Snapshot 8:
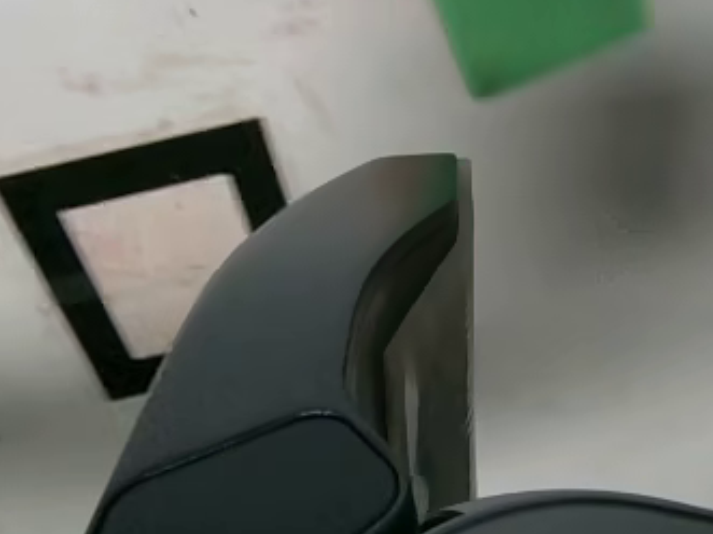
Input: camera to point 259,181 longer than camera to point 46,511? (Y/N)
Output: N
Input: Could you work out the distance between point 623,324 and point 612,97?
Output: Around 10.6 cm
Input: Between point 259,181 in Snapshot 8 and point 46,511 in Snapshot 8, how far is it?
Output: Around 19.3 cm
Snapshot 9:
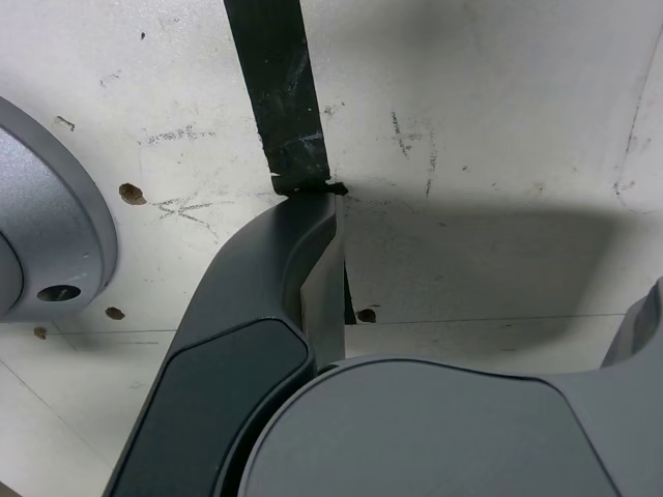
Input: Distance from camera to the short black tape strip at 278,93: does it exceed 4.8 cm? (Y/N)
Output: Y
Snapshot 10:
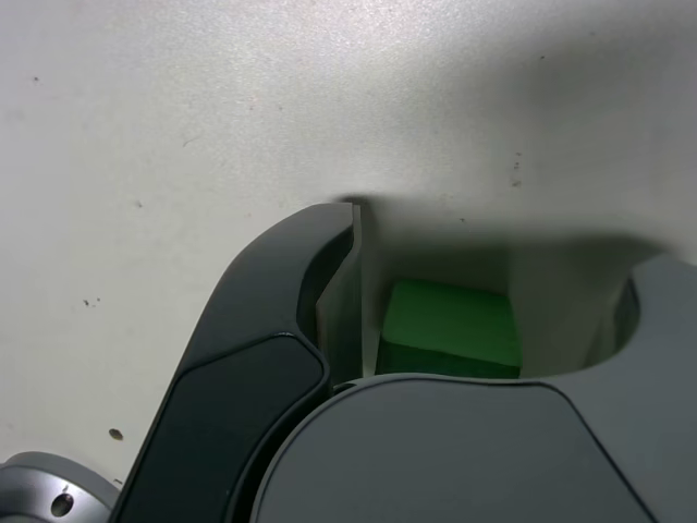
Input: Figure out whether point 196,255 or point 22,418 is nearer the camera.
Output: Point 196,255
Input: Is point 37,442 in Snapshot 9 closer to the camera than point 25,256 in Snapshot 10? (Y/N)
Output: N
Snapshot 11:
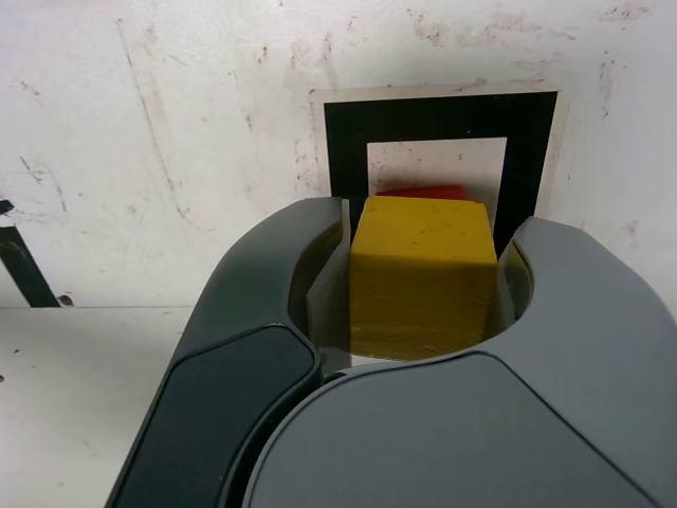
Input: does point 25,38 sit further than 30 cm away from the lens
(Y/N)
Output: N
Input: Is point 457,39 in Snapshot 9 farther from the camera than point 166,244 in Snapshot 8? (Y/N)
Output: N
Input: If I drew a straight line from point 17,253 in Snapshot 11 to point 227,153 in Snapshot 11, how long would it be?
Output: Around 13.9 cm
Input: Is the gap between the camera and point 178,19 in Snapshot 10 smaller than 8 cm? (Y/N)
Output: N
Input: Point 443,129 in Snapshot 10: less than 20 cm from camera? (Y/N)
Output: Y
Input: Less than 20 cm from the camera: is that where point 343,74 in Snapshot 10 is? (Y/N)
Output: Y
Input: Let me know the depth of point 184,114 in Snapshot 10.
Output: Around 14.3 cm
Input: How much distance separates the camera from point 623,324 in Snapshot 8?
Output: Around 35.8 cm
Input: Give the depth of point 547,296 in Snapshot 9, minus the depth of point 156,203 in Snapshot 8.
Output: -15.8 cm
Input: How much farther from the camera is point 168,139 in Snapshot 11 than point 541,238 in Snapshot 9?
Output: 4.7 cm
